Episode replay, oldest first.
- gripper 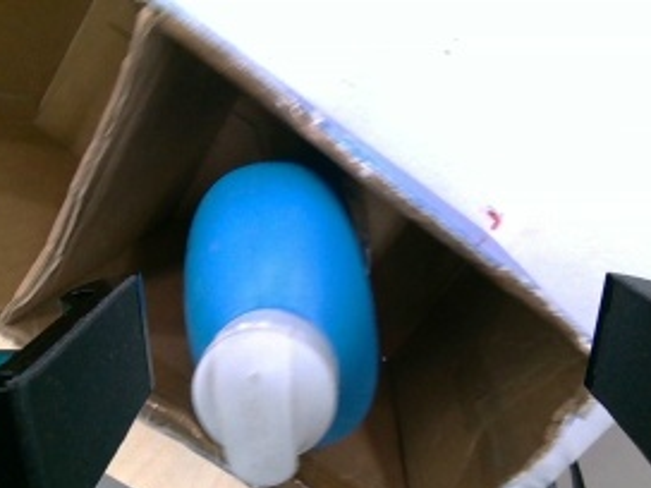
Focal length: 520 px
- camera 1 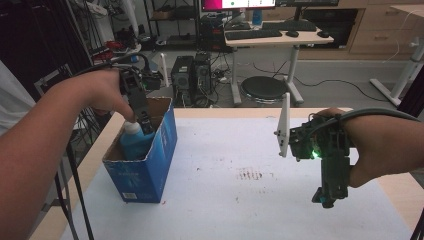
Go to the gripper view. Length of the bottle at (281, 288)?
Measured along its longest side, the bottle at (281, 288) is about 84 mm.
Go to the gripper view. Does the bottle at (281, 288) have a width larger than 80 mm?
Nope
